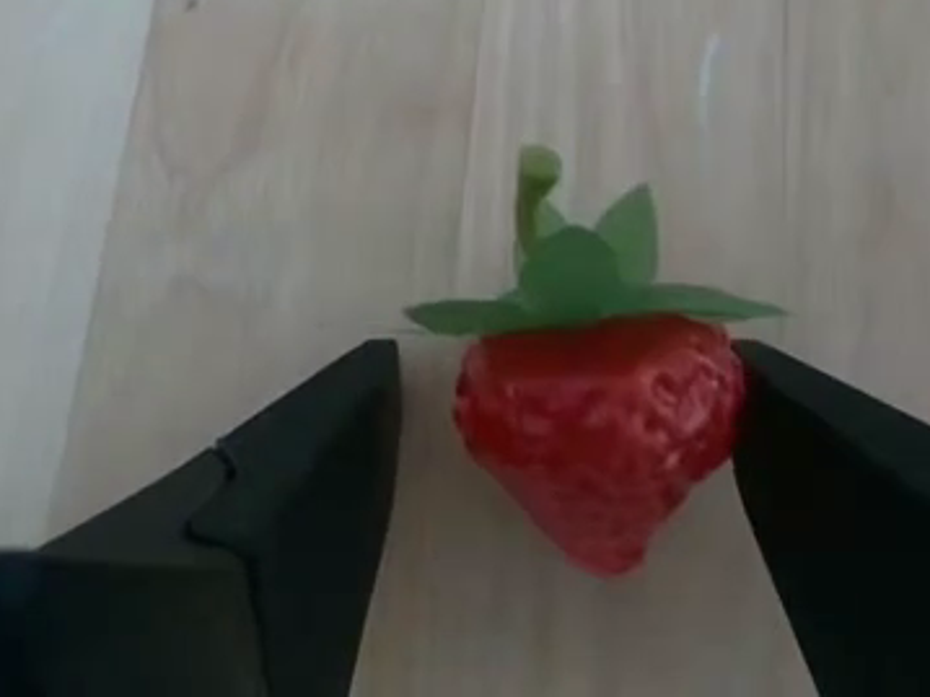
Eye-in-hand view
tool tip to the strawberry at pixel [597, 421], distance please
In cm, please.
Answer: 2.6 cm
